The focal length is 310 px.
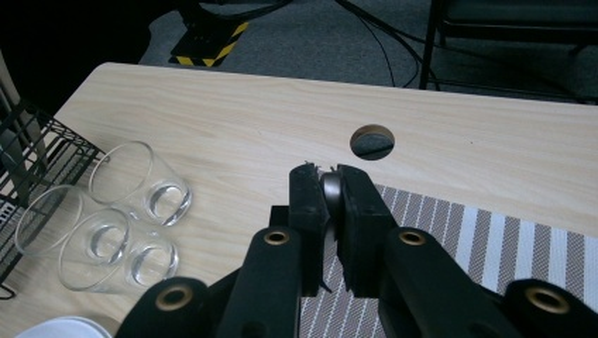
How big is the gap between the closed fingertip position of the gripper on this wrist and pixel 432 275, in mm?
58

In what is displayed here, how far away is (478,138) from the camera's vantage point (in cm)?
32.3

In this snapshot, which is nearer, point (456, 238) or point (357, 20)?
point (456, 238)

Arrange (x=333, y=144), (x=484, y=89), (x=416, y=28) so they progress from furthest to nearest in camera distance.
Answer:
1. (x=416, y=28)
2. (x=484, y=89)
3. (x=333, y=144)

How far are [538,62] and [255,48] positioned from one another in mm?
1171

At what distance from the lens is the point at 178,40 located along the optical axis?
1711 millimetres

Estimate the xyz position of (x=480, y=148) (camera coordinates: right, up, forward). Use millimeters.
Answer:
(189, 21, 317)

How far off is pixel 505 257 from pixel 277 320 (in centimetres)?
28.5

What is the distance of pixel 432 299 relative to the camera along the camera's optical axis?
5.3 cm

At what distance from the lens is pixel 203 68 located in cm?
154.0

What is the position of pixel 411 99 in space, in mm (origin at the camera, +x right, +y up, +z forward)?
(136, 84, 369)

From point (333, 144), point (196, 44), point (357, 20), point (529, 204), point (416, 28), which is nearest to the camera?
point (529, 204)

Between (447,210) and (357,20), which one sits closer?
(447,210)

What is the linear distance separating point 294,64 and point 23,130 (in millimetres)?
1170

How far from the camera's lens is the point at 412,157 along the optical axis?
331 mm

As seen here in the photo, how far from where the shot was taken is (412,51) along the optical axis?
1252mm

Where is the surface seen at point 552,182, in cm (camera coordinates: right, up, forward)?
(23.6, -1.3, 28.3)

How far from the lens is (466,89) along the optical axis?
44.01 inches

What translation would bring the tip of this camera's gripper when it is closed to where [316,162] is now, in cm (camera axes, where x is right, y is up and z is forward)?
(1.2, 1.3, 24.5)

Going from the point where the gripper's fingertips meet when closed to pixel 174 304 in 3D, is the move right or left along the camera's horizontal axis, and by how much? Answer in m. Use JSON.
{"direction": "left", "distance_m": 0.031}

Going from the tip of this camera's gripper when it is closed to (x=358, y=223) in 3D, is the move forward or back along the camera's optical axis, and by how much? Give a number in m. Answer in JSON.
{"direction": "back", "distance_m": 0.036}

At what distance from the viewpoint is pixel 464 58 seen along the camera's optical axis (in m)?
1.175

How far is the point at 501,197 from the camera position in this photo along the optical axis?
11.31 inches

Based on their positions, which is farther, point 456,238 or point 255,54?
point 255,54

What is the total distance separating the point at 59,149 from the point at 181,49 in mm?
1393

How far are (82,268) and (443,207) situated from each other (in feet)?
1.142

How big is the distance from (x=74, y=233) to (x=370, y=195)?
0.310 meters
